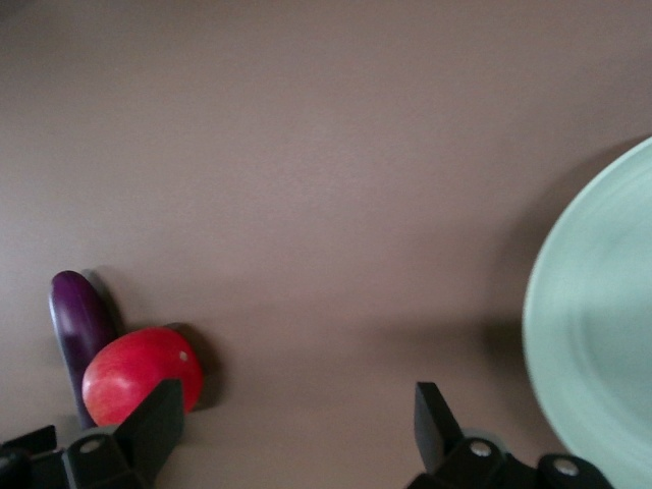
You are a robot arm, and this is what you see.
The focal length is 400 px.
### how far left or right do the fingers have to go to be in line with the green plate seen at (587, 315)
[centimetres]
Estimate: 16.1 centimetres to the right.

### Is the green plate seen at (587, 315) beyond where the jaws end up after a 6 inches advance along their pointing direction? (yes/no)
No.

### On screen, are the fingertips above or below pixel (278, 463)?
In the image, the fingertips are above pixel (278, 463).

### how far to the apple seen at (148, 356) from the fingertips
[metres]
Estimated at 0.159 metres.

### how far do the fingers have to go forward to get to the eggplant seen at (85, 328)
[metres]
0.156 metres or so.

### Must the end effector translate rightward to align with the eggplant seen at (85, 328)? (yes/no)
No.

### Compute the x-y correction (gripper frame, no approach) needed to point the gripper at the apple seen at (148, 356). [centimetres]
The sideways and vertical offset from the gripper's axis to the apple seen at (148, 356) is 11.4 centimetres to the left and 2.9 centimetres down.

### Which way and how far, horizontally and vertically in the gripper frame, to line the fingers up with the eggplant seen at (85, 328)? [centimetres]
It's 18.7 centimetres to the left and 2.6 centimetres down in the gripper's frame.

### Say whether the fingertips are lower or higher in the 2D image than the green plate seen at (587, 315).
The fingertips are lower in the 2D image.

